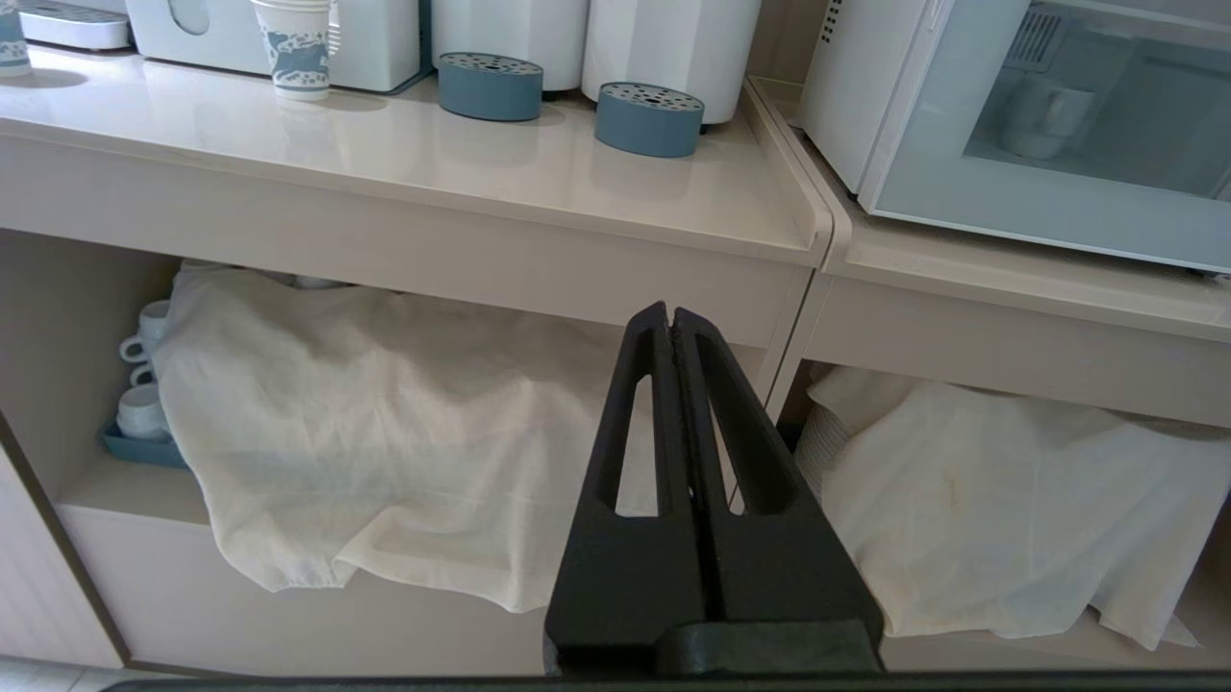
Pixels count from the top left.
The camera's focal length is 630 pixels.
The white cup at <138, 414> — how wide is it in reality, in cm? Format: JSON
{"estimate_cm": 6.6}
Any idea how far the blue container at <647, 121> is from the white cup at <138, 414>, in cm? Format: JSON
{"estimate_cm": 75.5}
